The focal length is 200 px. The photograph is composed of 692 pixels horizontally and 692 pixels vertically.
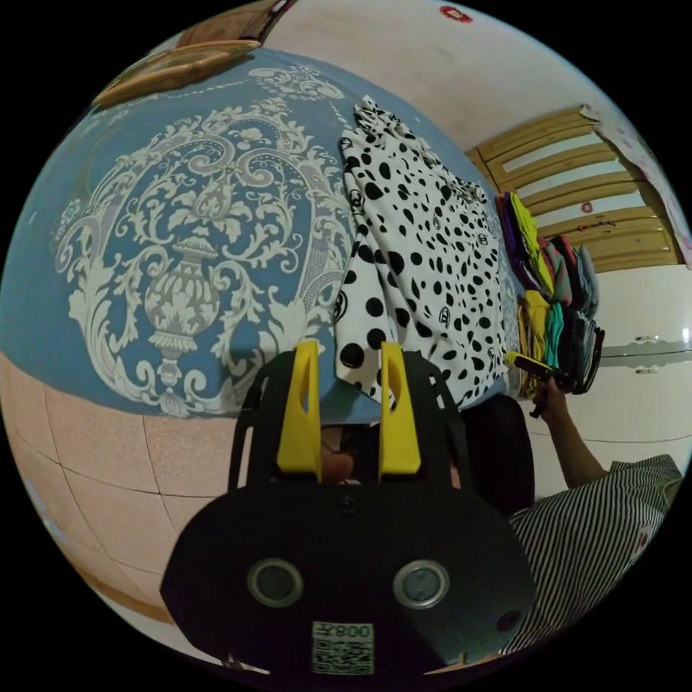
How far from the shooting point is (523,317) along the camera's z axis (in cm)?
56.9

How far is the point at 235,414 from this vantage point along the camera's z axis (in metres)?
0.163

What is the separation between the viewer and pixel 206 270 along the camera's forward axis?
0.151 m

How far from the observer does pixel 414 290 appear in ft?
0.830

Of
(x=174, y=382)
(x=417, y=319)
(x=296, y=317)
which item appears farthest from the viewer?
(x=417, y=319)

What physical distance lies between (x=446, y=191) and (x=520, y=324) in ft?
1.706

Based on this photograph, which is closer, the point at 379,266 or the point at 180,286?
the point at 180,286

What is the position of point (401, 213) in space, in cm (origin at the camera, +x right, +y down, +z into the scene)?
(8.1, -21.1, 26.1)

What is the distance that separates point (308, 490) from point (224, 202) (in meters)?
0.253

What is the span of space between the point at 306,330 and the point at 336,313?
0.123 feet

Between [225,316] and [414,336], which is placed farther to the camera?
[414,336]

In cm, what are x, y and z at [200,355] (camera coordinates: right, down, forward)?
(-12.7, 0.2, 14.5)

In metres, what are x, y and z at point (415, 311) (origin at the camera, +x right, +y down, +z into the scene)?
(0.087, -0.053, 0.254)

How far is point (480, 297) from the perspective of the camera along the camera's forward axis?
1.282 ft

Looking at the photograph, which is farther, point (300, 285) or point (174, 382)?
point (300, 285)

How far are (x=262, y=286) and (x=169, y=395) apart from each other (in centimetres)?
13.2

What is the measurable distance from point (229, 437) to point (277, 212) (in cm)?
72.4

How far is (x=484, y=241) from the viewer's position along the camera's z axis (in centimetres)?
43.7

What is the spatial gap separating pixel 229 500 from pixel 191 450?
2.639 ft

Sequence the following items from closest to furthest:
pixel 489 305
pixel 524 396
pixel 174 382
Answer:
1. pixel 174 382
2. pixel 489 305
3. pixel 524 396

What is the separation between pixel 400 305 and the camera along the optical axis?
0.800 ft

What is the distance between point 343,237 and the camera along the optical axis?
8.91 inches

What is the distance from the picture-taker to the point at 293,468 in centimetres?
6.2
